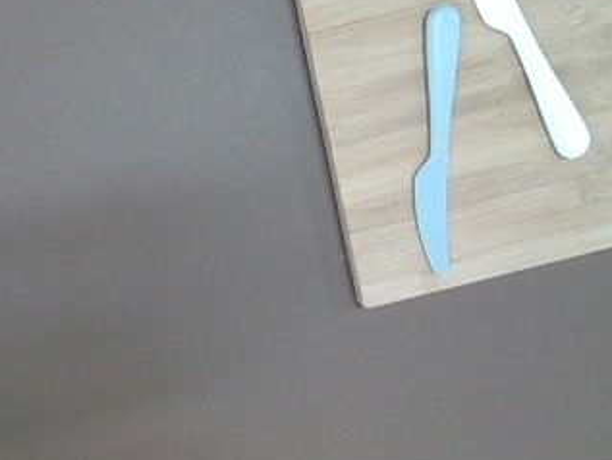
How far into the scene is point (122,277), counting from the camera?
Point (122,277) sits about 0.510 m away.
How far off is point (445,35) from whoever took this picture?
Maybe 0.516 m.
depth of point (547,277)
I'd estimate 0.566 m.
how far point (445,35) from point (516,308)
Close to 0.197 m.
